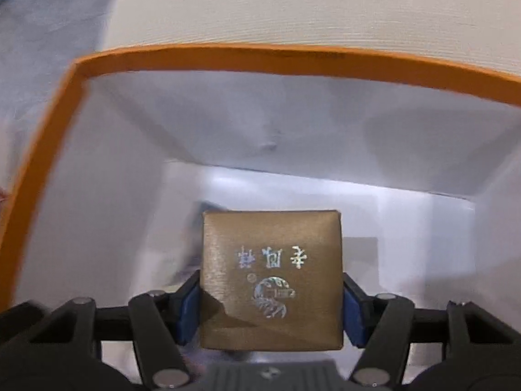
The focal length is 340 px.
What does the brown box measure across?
around 5.0 cm
